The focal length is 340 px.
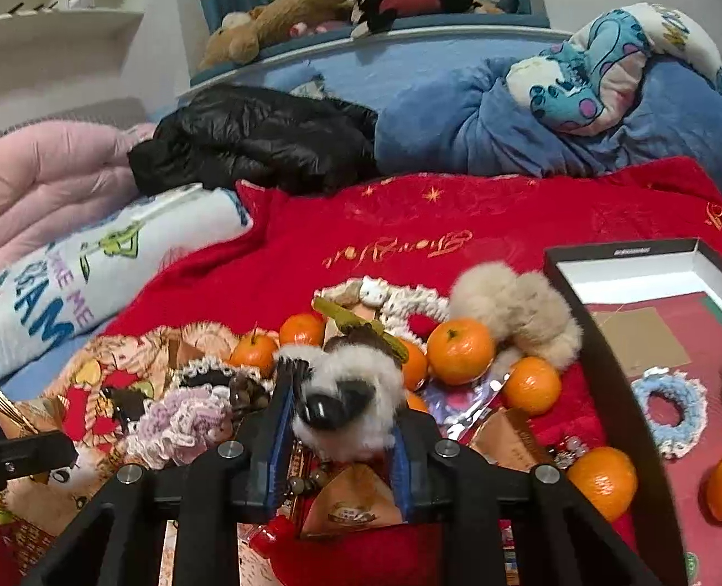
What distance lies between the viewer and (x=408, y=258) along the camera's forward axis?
385 millimetres

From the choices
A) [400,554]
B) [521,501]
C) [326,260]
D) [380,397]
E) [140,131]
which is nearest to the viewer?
[521,501]

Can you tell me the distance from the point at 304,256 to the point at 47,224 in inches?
34.72

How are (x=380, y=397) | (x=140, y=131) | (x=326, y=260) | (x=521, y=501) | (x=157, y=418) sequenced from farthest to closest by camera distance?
1. (x=140, y=131)
2. (x=326, y=260)
3. (x=157, y=418)
4. (x=380, y=397)
5. (x=521, y=501)

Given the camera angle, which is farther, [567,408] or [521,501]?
[567,408]

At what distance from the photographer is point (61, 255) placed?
0.383m

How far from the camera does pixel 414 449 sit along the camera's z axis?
0.080 metres

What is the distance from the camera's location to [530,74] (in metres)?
0.514

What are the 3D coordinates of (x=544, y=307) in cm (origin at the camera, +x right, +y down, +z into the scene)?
(11.5, 0.9, 19.1)

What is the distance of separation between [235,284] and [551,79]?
68.3 cm

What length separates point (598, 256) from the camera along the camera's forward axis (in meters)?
0.263

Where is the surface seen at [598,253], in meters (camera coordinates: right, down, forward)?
(0.225, -0.037, 0.262)

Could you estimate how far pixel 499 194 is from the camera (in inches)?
18.96

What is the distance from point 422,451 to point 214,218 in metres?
0.465

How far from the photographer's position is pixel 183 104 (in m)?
1.190

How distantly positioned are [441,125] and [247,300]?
0.520 metres

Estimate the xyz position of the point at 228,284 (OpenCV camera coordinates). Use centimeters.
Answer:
(-16.1, -1.1, 39.3)

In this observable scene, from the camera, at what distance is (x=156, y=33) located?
3.314ft

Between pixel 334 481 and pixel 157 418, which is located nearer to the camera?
pixel 334 481

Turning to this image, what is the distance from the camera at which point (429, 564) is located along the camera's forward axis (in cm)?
11.7

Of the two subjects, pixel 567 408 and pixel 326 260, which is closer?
pixel 567 408

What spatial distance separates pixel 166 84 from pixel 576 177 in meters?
1.612

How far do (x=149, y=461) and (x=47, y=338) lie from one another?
0.366 meters
